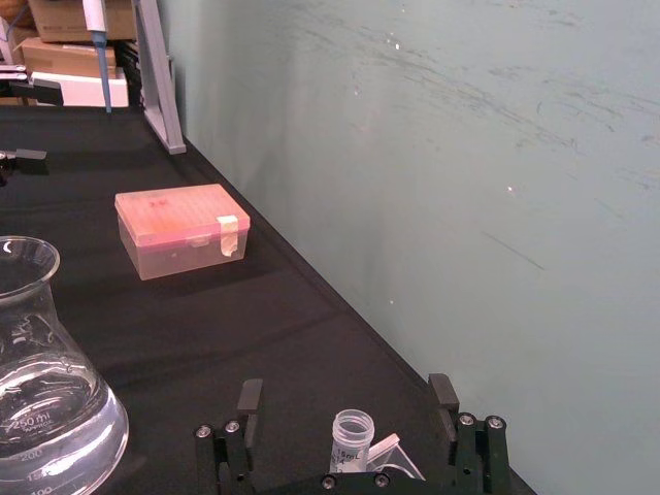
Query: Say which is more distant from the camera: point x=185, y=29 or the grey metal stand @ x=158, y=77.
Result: point x=185, y=29
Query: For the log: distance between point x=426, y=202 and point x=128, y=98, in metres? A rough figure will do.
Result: 1.44
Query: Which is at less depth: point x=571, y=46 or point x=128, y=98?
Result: point x=571, y=46
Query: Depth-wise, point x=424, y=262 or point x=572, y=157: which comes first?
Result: point x=572, y=157
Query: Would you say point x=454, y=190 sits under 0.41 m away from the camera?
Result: No.
